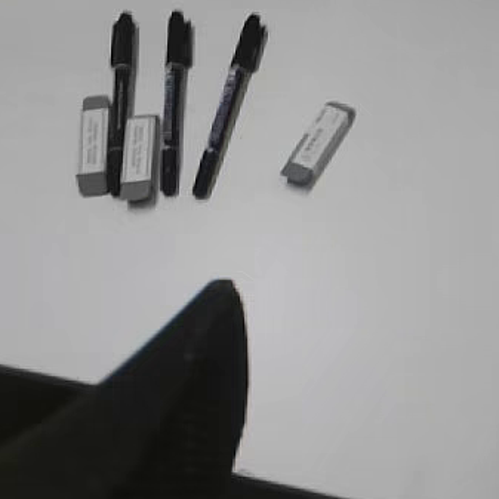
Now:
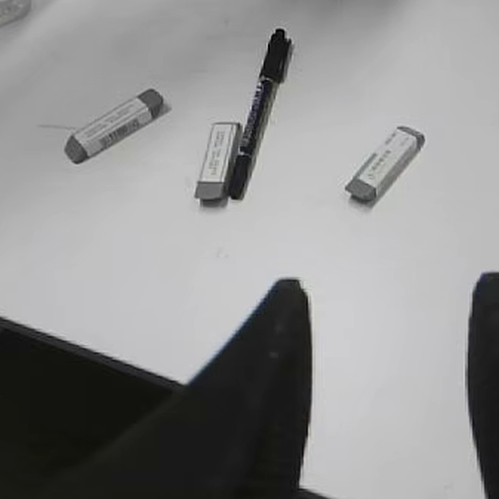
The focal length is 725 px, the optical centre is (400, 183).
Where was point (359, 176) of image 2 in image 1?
[293, 159]
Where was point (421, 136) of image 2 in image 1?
[351, 111]
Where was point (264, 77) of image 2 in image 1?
[172, 64]
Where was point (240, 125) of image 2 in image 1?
[158, 117]
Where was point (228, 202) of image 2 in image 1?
[160, 199]
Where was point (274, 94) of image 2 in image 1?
[186, 80]
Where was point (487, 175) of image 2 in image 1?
[422, 143]
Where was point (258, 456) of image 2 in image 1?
on the gripper
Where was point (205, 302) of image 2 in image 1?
[147, 310]
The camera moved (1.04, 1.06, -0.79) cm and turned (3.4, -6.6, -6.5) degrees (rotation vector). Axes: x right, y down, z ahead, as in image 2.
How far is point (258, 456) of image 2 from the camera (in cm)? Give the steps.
Same point in image 1: it moves with the camera, so can't triangulate
Estimated depth ≈ 7.8 cm
